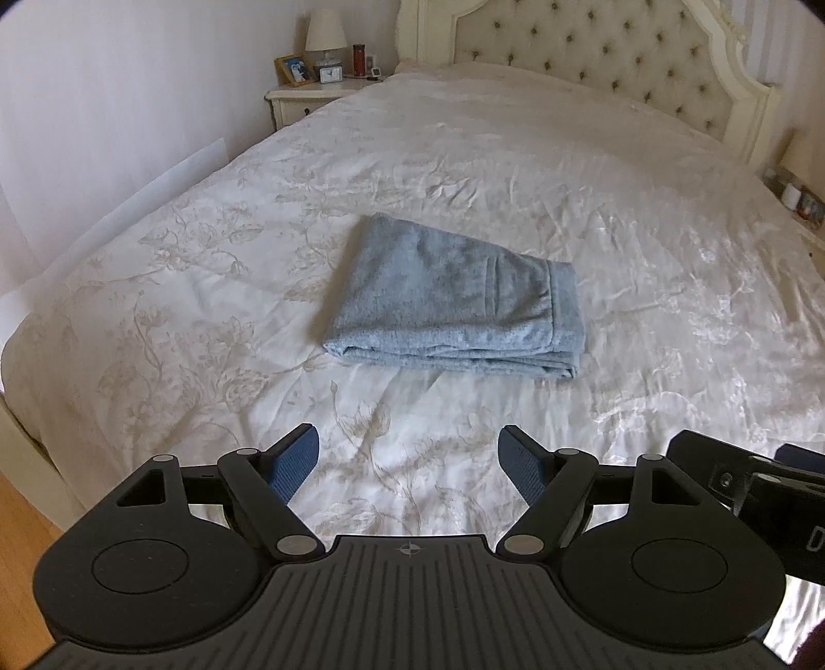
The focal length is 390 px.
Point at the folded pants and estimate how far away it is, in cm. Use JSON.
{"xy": [454, 304], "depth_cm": 43.2}
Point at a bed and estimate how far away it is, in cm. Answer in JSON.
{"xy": [644, 217], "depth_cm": 63.0}
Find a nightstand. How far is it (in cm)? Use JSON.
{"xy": [304, 98], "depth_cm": 146.5}
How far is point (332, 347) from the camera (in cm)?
39.4
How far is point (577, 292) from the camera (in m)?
0.48
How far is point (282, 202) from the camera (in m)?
0.60
